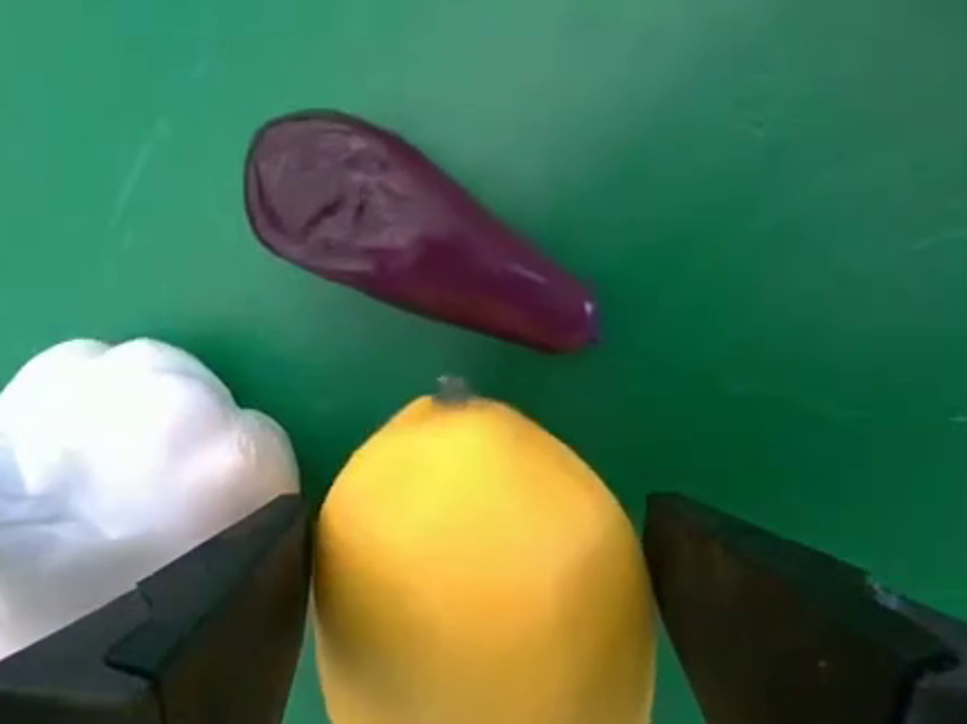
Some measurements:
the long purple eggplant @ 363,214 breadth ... 2.0 centimetres
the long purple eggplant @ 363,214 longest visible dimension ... 5.5 centimetres
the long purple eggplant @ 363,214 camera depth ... 10.3 centimetres
